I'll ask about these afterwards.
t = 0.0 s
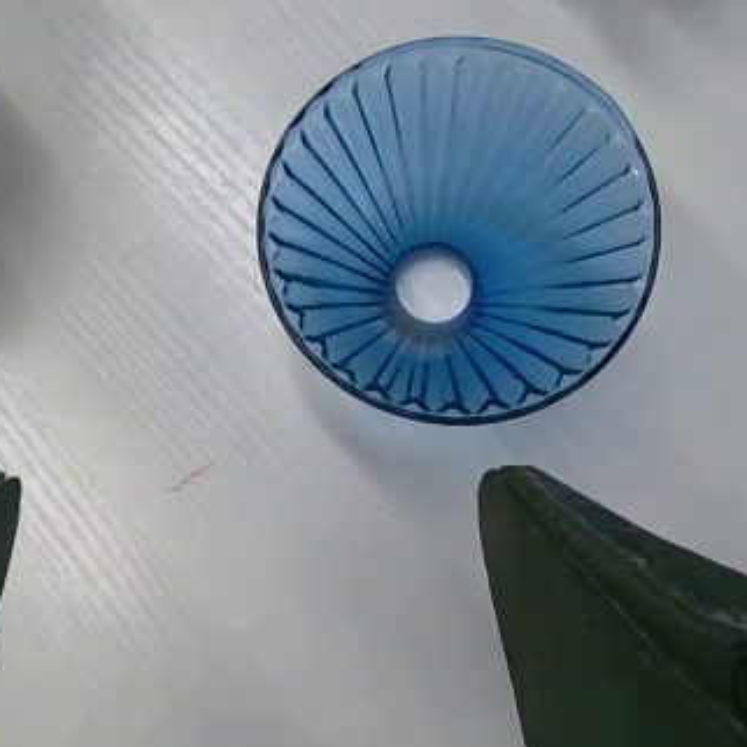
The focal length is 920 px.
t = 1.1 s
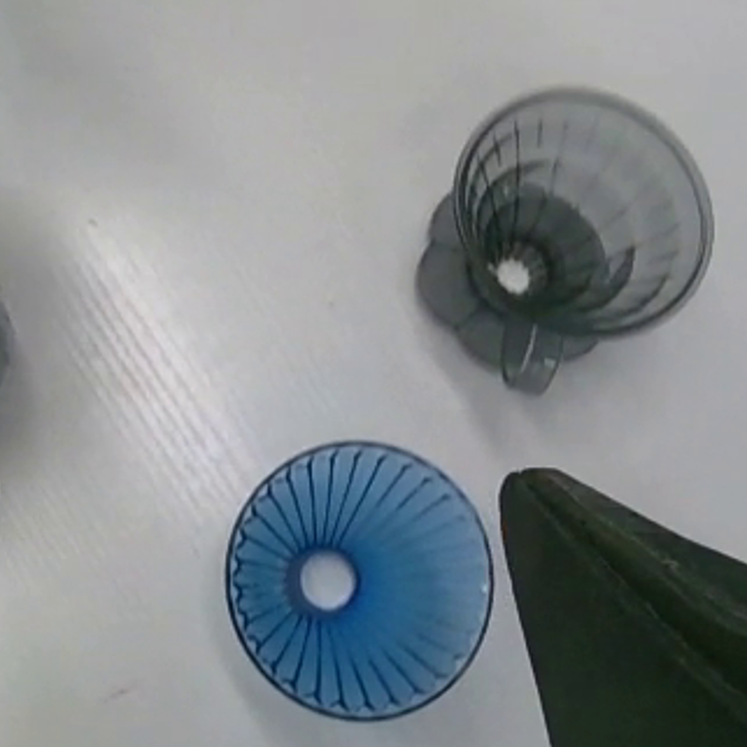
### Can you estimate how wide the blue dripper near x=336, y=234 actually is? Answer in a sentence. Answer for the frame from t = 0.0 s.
Width-wise, the blue dripper near x=336, y=234 comes in at 9.3 cm.

